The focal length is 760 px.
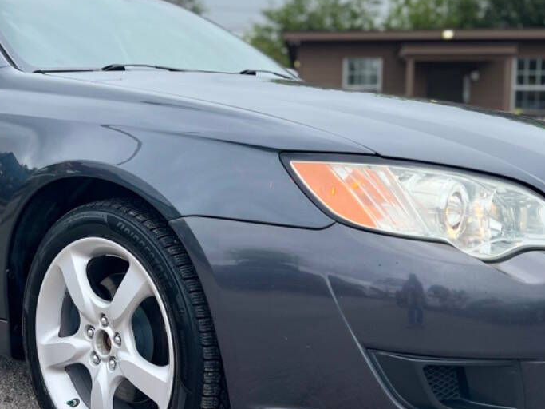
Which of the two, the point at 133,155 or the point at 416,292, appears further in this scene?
the point at 133,155

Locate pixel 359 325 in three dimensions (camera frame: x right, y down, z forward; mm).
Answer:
(175, 247, 1598)

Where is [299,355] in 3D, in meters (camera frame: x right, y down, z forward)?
(0.06, 0.32, 1.65)

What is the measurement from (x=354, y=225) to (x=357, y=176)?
4.7 inches

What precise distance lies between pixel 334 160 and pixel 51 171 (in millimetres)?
783

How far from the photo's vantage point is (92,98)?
202cm

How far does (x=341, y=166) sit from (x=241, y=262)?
30 centimetres

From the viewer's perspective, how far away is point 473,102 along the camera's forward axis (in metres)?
19.8

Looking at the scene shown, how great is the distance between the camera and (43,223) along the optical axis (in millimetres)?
2142

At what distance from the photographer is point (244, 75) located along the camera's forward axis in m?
2.83

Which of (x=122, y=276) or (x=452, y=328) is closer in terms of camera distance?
(x=452, y=328)

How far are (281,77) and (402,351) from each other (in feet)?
5.45

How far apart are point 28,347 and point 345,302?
3.30 feet

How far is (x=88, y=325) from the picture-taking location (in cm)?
199

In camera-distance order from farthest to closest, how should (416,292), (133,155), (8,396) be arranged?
(8,396)
(133,155)
(416,292)

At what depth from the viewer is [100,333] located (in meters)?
1.97

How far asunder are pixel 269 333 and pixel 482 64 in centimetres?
1948

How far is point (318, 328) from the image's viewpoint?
162cm

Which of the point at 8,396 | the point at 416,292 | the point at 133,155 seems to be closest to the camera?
the point at 416,292

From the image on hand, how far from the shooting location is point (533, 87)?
63.9 ft

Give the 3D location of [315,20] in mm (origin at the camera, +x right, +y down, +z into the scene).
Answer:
(1875, -8113, 33785)

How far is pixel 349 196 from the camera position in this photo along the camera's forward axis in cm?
164

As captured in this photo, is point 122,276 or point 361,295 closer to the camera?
point 361,295
